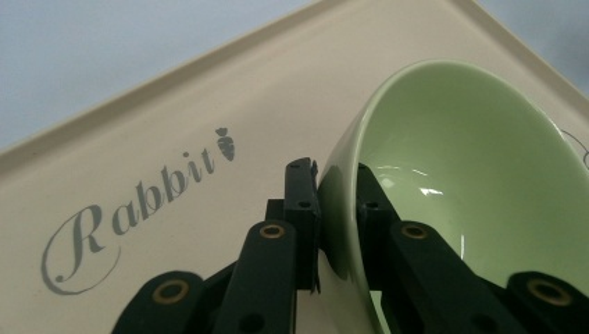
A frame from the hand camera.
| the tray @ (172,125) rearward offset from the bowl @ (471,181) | 2.4 centimetres. |
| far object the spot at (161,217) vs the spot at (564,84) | The spot at (564,84). |
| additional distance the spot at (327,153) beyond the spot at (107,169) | 3.3 centimetres. |
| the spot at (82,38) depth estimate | 17.0 centimetres. |
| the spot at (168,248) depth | 13.7 centimetres. |
